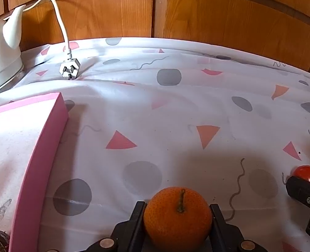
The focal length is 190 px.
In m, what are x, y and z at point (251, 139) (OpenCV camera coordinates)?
(0.099, 0.012, 0.176)

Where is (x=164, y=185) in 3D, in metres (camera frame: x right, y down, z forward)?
(0.006, 0.043, 0.131)

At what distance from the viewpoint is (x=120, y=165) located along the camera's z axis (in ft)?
0.466

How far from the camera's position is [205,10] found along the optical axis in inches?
12.40

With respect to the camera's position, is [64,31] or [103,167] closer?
[103,167]

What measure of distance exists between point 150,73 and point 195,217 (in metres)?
0.193

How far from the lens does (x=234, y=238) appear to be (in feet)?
0.233

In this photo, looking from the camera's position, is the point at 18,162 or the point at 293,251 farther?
the point at 18,162

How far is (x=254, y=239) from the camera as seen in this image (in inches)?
3.79

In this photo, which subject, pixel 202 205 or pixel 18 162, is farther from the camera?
pixel 18 162

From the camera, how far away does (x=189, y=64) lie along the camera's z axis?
303 mm

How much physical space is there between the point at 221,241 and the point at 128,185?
0.251 ft

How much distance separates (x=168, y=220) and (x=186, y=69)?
198 mm

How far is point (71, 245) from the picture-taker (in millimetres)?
90

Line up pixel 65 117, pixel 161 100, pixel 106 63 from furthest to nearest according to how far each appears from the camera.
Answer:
pixel 106 63, pixel 161 100, pixel 65 117

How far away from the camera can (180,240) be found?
80 mm

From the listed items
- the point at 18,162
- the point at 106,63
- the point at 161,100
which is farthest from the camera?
the point at 106,63

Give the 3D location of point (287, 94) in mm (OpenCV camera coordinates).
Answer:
(197, -56, 234)

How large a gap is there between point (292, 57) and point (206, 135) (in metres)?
0.360

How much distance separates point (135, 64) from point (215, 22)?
0.614 ft

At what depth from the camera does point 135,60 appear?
31.3 cm

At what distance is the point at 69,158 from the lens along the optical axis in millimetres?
144

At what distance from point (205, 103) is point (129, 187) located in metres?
0.137
